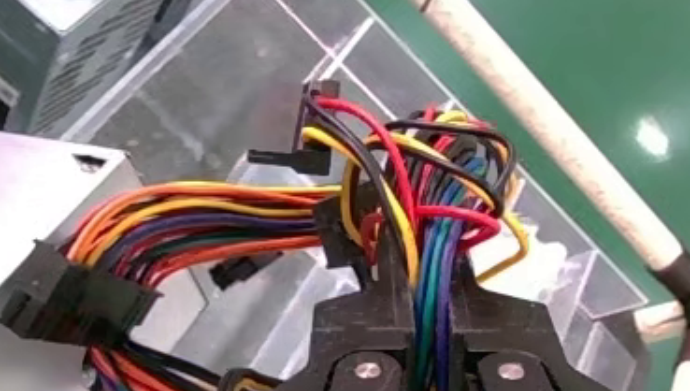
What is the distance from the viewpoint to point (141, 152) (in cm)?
42.5

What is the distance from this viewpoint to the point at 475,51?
512mm

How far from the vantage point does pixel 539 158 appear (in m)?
0.55

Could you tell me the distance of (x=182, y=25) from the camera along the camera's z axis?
46.0cm

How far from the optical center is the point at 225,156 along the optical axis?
459 millimetres

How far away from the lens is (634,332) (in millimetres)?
598

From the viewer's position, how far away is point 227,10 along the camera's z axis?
18.99 inches

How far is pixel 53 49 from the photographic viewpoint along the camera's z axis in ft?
0.90

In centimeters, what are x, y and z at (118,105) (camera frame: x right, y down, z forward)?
(-11.4, -4.5, 42.2)

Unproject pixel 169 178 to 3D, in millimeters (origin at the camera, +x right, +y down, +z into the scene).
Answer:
(-92, -8, 433)

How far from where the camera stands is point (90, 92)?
371mm
